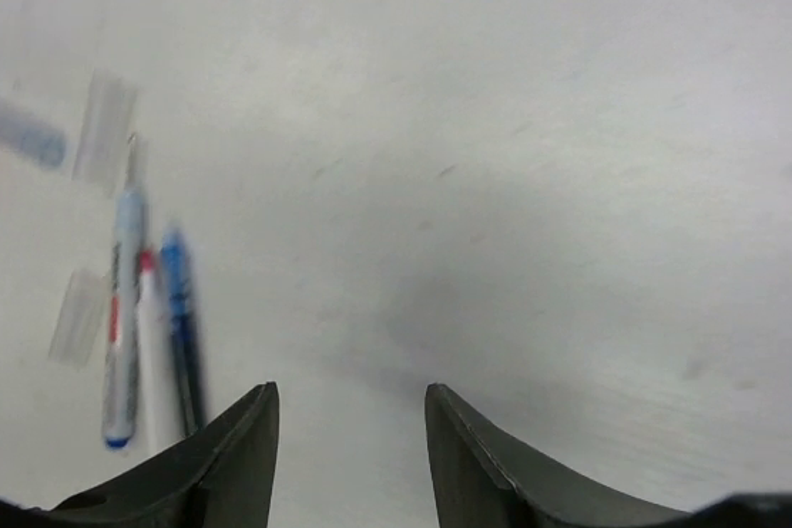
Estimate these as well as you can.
Give the lateral move that would center the gripper on the white-and-blue pen at (124, 320). I need it in meters. Round it. Return JSON. Positive means right.
=> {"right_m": -0.09}
Operator check: the blue pen at (183, 326) left or right of TCP? Return JSON.
=> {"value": "left"}
If we only count the gripper's forward direction, how far is the blue pen at (183, 326) from the fingertips? I need it in meters. Round it. Return JSON.
=> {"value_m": 0.05}
